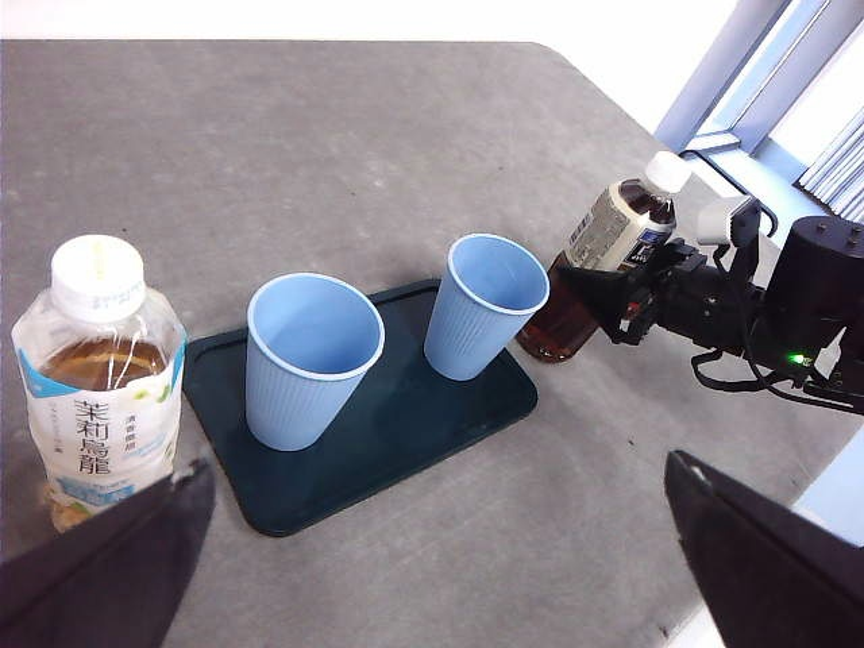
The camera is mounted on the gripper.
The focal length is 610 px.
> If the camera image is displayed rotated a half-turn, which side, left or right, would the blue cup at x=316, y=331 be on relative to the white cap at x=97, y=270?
Left.
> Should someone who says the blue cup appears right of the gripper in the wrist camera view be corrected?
Yes.
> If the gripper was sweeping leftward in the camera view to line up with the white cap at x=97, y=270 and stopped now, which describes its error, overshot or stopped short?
Stopped short.
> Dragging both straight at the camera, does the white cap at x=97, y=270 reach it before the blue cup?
Yes.
